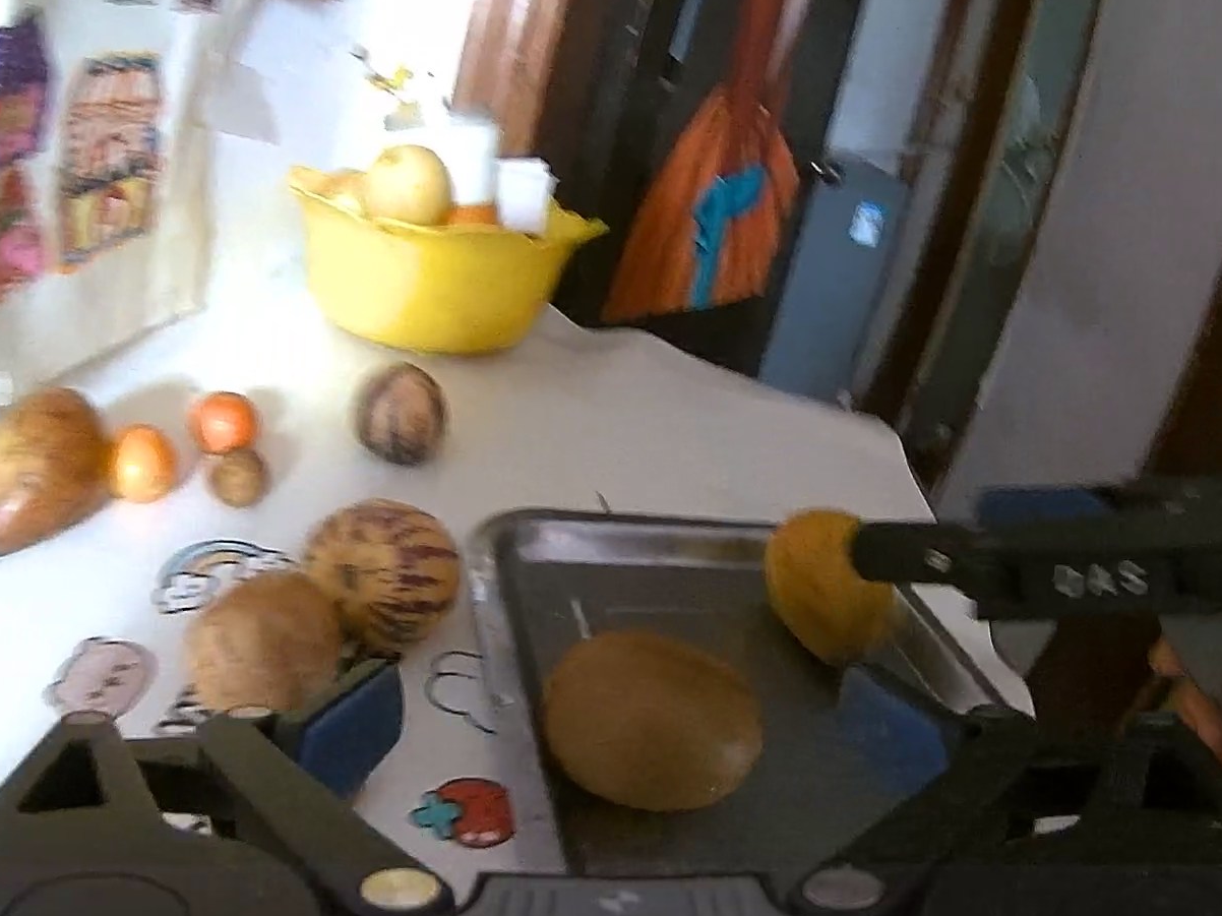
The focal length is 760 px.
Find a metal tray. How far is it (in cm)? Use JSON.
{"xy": [644, 541], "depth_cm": 33.5}
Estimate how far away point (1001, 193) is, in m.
2.019
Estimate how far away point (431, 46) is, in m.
0.491
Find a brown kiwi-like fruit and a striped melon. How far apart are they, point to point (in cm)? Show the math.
Brown kiwi-like fruit: at (650, 733), depth ≈ 19.6 cm
Striped melon: at (382, 576), depth ≈ 22.1 cm
Difference across the image ≈ 8.9 cm
Depth difference = 22.1 - 19.6 = 2.5 cm
Total distance = √(difference across the image² + depth difference²) = √(8.9² + 2.5²) = 9.2 cm
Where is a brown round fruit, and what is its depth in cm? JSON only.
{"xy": [266, 643], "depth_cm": 17.9}
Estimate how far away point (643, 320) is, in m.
1.033
